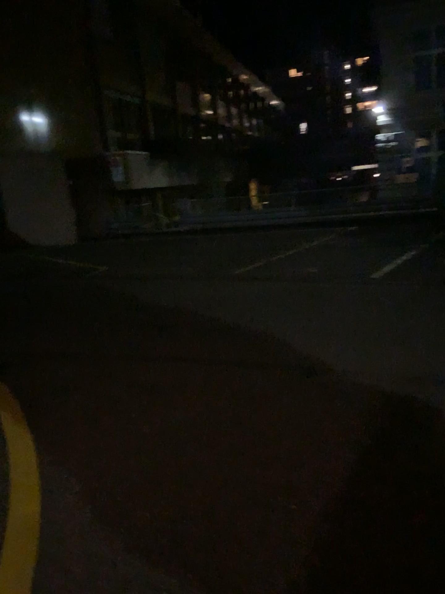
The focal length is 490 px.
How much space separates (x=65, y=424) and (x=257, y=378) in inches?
59.5

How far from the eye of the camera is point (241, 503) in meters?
2.39

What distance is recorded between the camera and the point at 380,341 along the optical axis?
4.64m

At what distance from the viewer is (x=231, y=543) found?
213 centimetres

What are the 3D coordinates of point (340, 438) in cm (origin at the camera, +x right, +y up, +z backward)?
(71, -88, -295)

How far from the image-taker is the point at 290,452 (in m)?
2.83

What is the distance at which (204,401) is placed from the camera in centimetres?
362

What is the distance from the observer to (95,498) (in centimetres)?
250

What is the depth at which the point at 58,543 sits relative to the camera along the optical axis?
219cm

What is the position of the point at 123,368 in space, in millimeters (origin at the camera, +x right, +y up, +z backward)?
(-898, -713, -4500)

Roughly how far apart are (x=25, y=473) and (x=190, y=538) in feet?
3.74

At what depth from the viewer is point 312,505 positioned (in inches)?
92.0

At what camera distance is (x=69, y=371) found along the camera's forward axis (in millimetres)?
4555

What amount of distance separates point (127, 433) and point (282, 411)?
3.44 feet

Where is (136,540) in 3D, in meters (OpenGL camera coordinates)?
(-0.37, -1.10, -2.18)
